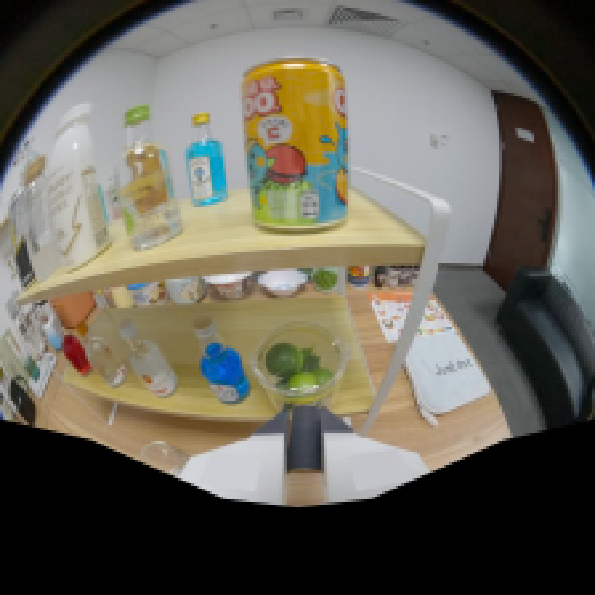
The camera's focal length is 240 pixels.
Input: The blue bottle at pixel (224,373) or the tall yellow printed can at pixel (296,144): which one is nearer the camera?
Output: the tall yellow printed can
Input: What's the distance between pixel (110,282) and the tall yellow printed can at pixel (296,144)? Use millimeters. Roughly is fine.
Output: 128 mm
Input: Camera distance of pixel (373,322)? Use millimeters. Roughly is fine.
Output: 536 mm
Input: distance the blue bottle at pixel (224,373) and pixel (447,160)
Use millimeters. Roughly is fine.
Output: 2425 mm
